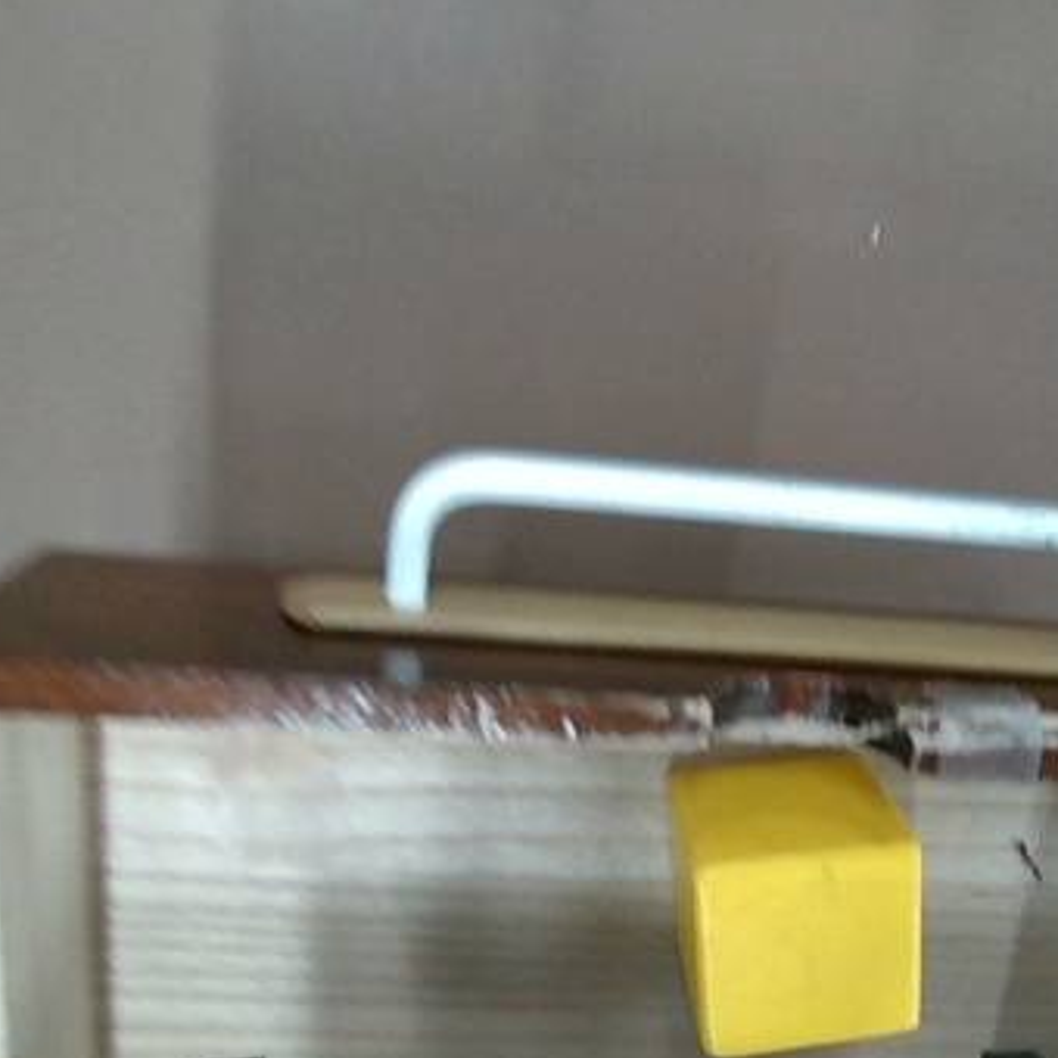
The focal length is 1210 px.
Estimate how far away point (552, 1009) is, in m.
0.31
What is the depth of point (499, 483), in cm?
23.5
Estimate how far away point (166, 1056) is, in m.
0.29
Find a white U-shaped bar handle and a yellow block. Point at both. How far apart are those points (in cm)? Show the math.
White U-shaped bar handle: at (480, 477), depth ≈ 23.4 cm
Yellow block: at (798, 851), depth ≈ 24.6 cm
Offset in the image plane ≈ 9.7 cm
Depth offset = 24.6 - 23.4 = 1.2 cm
Distance = √(offset in the image plane² + depth offset²) = √(9.7² + 1.2²) = 9.8 cm
